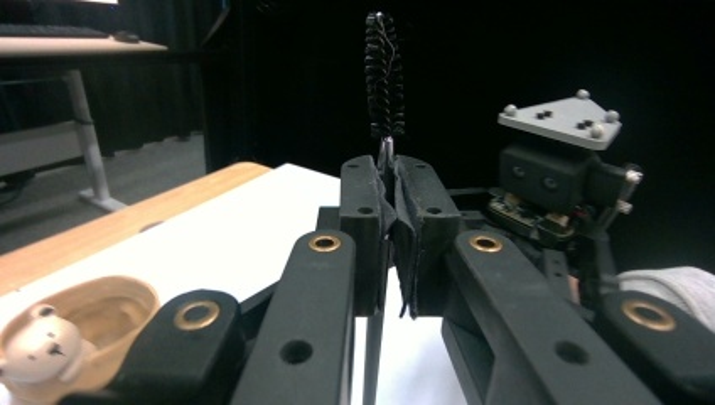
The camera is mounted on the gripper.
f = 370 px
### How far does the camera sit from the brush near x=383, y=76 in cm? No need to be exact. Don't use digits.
Eleven centimetres

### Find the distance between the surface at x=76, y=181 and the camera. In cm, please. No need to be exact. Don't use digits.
One hundred eighty-eight centimetres

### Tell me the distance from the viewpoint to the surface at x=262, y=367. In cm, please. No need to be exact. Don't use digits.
Five centimetres

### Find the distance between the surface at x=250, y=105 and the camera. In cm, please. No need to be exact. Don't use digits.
One hundred forty centimetres

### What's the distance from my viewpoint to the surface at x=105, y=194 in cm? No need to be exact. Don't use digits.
One hundred sixty-six centimetres

